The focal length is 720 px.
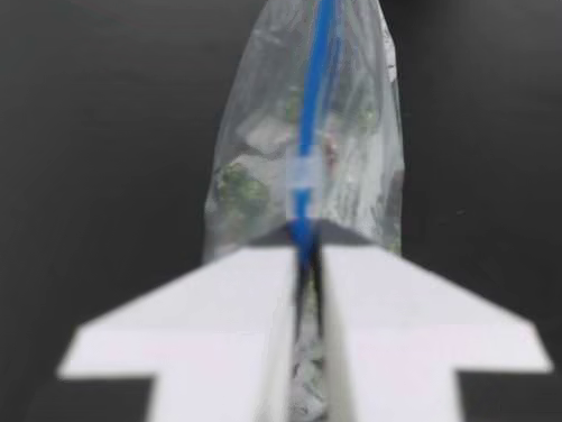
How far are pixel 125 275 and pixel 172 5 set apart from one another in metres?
0.18

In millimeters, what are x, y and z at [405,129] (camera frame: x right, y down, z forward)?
(61, -40, 348)

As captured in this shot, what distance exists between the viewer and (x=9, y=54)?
385 mm

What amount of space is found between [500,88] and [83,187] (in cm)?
21.4

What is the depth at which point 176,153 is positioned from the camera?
13.36 inches

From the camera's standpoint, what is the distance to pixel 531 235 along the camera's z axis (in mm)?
308

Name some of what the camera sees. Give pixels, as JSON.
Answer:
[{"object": "white slider", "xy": [303, 177]}]

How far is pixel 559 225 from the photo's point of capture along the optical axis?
311 mm

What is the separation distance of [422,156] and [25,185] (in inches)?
7.22

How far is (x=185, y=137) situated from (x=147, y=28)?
89 mm

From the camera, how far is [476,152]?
1.111ft

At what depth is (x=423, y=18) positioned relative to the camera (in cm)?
40.3

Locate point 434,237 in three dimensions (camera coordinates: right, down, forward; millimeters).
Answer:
(66, 11, 308)

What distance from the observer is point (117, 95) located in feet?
1.19

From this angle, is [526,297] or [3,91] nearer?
[526,297]

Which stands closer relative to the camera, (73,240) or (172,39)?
(73,240)

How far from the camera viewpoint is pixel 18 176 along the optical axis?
0.33 m
